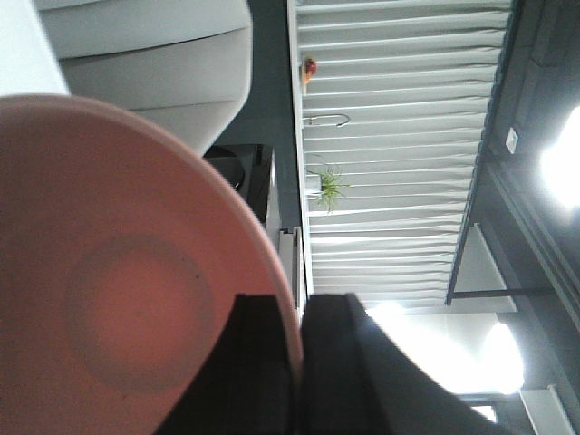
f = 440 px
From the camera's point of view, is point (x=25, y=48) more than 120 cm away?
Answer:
no
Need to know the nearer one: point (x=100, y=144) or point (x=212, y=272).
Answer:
point (x=100, y=144)
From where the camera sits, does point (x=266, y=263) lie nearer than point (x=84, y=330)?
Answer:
yes
